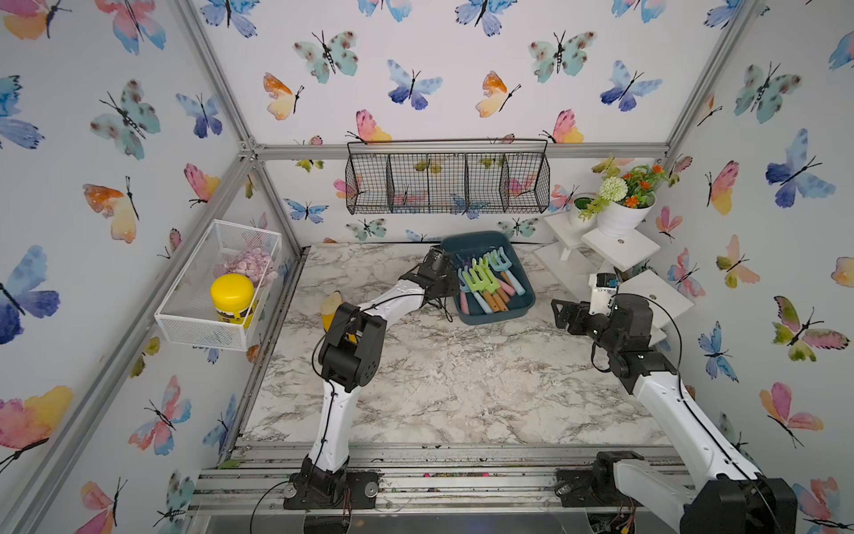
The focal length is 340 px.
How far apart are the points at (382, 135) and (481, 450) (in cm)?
88.4
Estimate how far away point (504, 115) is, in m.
0.913
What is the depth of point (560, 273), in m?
1.160
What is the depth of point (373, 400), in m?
0.887
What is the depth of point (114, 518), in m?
0.567
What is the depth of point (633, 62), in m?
0.809
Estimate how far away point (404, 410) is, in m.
0.874
